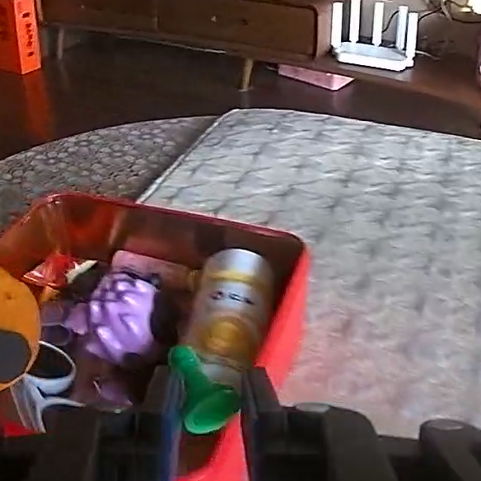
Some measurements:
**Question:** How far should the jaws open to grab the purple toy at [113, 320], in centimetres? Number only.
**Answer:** 5.1

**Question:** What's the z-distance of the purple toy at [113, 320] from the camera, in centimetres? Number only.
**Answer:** 32.0

